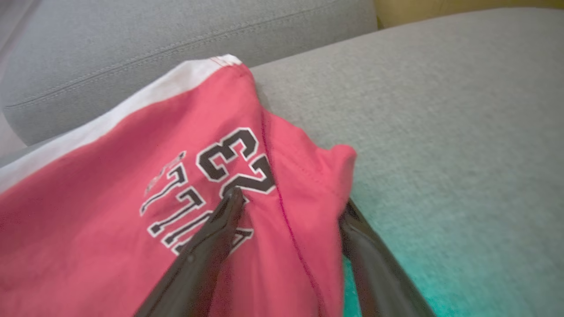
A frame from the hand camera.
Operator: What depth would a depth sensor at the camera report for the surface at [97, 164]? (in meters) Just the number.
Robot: 0.126
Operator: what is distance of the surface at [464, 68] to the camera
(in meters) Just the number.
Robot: 0.124
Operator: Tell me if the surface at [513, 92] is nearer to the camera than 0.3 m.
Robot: yes
